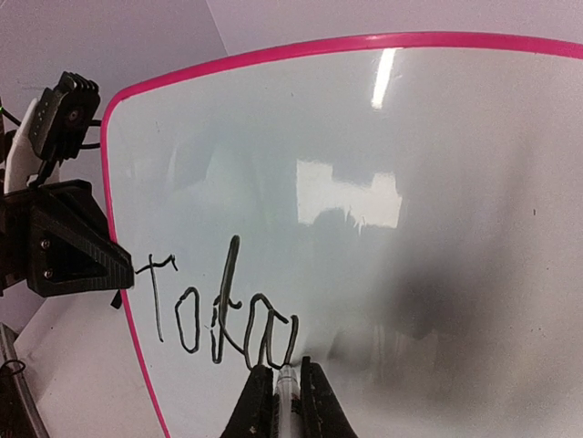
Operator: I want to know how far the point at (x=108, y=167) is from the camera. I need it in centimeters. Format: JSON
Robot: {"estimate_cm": 16.1}
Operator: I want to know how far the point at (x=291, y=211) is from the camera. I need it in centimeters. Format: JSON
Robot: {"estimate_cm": 11.9}
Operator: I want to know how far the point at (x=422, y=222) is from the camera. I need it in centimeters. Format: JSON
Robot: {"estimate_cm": 9.9}
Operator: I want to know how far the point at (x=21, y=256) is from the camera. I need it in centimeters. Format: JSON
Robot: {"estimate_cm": 15.5}
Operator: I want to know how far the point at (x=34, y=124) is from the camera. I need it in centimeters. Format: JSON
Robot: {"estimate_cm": 14.8}
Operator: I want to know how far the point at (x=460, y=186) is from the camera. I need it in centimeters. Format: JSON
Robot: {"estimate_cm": 9.1}
